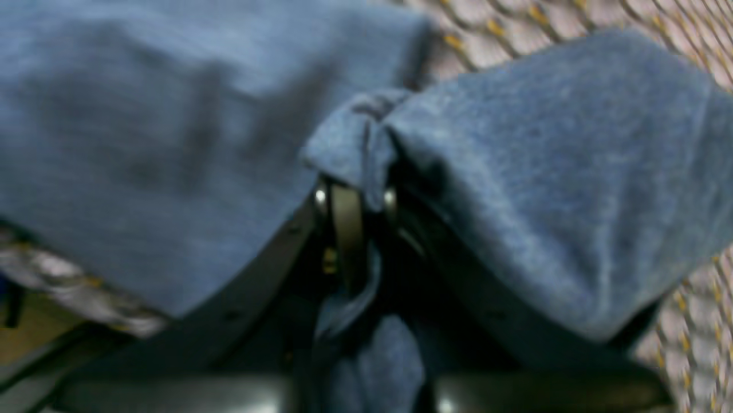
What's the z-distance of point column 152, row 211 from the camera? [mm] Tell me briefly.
It's roughly 141 millimetres from the lens.

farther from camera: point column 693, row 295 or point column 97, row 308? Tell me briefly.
Point column 693, row 295, it's more distant.

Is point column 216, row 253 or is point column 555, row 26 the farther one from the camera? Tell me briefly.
I think point column 555, row 26.

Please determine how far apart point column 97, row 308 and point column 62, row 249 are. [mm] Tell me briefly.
31 millimetres

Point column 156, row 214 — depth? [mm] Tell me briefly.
I'd say 141 millimetres.

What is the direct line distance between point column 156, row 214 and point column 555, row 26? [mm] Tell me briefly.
roughly 244 millimetres

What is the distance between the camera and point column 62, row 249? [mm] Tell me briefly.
Estimated at 136 millimetres.

